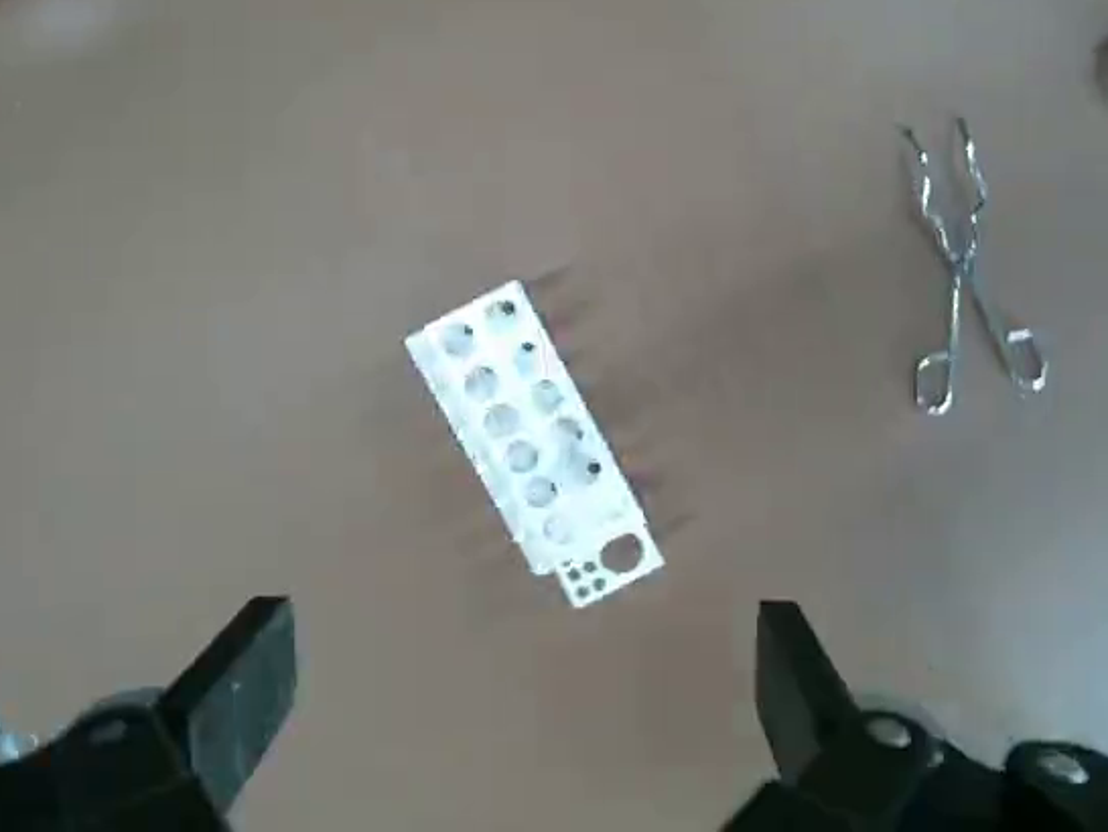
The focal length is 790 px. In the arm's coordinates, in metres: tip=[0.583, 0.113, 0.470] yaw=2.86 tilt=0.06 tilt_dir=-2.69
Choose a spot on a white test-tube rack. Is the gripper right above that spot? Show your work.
White test-tube rack: at (532, 447)
Where the gripper would land: (545, 383)
Error right in the picture ~ -0.009 m
Error up in the picture ~ -0.043 m
Picture right, in the arm's axes = (cos(yaw), sin(yaw)) = (cos(2.86), sin(2.86)) = (-0.961, 0.278)
Picture up, in the arm's axes = (-sin(yaw), cos(yaw)) = (-0.278, -0.961)
Move = error right * picture right + error up * picture up = -0.009 * (-0.961, 0.278) + (-0.043) * (-0.278, -0.961) = (0.021, 0.039) m
New position = tip + move = (0.583, 0.113) + (0.021, 0.039) = (0.604, 0.152) m
Length of the move = sqrt(0.021**2 + 0.039**2) = 0.044 m
Lined up (within 0.02 m)? 0.044 >= 0.02, so no
